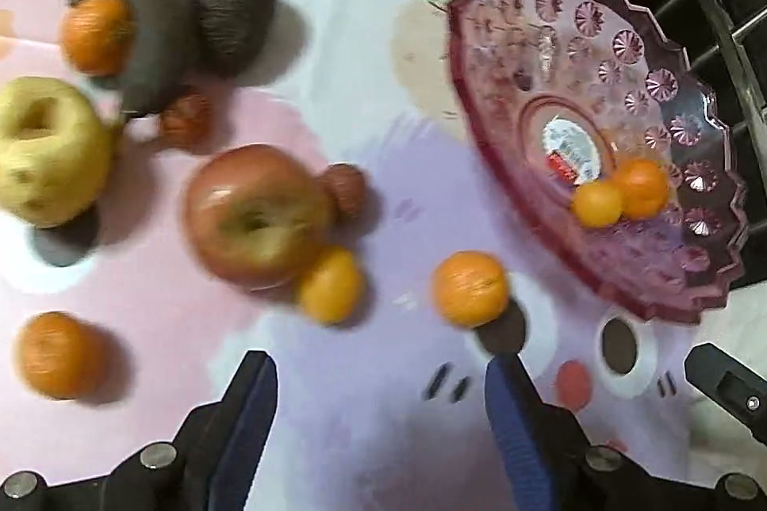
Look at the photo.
Input: Suppose someone exchanges the positions of the yellow apple seen at [41, 152] and the red apple seen at [257, 215]; where would the red apple seen at [257, 215] sit relative to the yellow apple seen at [41, 152] in the photo, left or right?
Output: left
Input: If I put my fingers on the left side of the yellow apple seen at [41, 152], from the camera's view, are they between the yellow apple seen at [41, 152] and the red apple seen at [257, 215]?
Output: no
